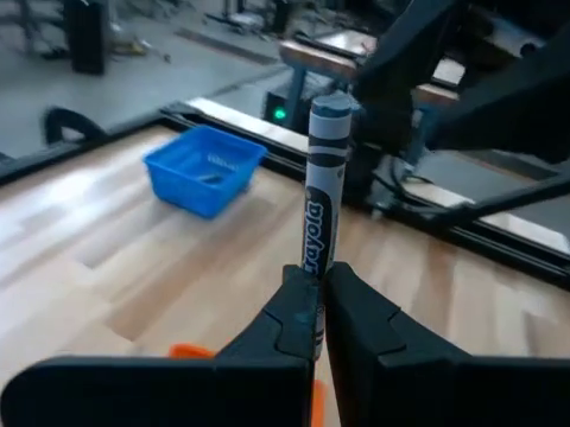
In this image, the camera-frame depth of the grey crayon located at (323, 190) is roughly 8.8 cm.
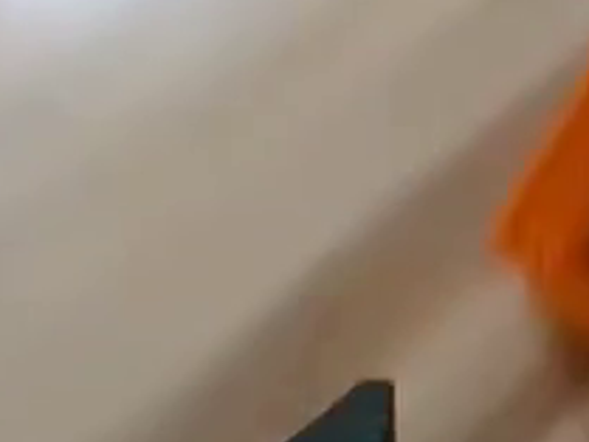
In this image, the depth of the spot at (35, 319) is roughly 29.2 cm.
